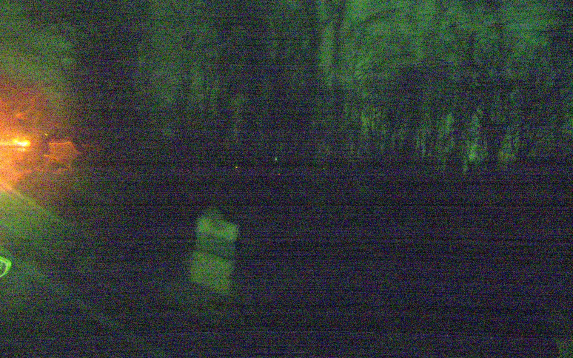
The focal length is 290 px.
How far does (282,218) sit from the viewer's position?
21.4 feet

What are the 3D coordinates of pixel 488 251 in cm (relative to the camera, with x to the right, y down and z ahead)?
(323, 99, 473)

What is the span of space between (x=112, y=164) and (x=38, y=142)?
1771cm

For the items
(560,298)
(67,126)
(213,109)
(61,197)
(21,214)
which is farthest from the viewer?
(67,126)

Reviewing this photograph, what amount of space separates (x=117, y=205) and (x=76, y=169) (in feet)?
17.0

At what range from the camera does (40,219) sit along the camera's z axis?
20.9 feet

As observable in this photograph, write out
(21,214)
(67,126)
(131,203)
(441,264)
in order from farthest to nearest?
(67,126) → (131,203) → (21,214) → (441,264)

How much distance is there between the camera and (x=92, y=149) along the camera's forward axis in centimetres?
1293

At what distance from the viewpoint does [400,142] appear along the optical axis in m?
17.6

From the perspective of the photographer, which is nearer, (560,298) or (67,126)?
(560,298)

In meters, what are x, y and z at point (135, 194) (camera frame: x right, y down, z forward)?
(-5.14, 0.24, 9.92)

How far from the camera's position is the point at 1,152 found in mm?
31961

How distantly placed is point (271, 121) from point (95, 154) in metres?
8.20

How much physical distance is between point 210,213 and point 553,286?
6796mm

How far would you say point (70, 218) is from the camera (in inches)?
291

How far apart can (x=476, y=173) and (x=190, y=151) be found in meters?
9.86

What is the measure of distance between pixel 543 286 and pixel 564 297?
280 centimetres

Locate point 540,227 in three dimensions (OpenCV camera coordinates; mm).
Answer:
(4013, 621, 4668)

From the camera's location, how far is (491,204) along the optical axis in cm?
577

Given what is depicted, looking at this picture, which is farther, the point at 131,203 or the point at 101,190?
the point at 101,190

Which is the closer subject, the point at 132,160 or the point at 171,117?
the point at 132,160

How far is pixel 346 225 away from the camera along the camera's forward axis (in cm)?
648

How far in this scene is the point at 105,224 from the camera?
7.37 meters
